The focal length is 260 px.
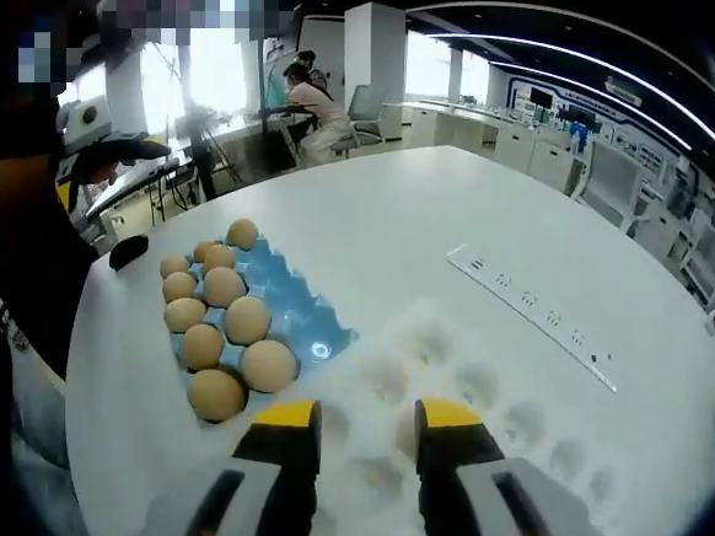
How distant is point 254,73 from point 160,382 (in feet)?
14.544

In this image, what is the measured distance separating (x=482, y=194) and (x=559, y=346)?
37.8cm

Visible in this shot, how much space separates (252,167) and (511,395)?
2.441 metres

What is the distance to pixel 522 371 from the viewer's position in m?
0.191

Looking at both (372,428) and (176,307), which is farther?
(176,307)

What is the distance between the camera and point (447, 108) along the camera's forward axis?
2.863 meters

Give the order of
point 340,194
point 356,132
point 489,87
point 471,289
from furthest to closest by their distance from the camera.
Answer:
1. point 489,87
2. point 356,132
3. point 340,194
4. point 471,289

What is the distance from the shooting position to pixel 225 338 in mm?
188

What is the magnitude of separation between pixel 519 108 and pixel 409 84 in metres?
3.252

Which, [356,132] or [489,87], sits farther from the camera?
[489,87]

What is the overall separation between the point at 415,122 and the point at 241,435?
329.1cm

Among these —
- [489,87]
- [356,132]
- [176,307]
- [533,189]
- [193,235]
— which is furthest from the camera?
[489,87]

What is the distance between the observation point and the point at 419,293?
27.6cm

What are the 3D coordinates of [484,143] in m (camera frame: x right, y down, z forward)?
(2.067, -2.088, 3.549)

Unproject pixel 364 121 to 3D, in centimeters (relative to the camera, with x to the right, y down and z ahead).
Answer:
(4.5, -119.3, 186.2)

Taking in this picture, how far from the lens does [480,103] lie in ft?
15.365

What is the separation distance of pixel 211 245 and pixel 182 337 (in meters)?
0.132

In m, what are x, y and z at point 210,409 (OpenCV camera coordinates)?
(-0.099, 0.093, 0.133)

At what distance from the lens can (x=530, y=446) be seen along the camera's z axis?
0.117 meters

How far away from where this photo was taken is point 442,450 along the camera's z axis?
62 millimetres

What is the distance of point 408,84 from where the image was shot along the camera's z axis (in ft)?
13.197

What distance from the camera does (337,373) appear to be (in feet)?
0.563

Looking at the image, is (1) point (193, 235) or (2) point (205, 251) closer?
(2) point (205, 251)
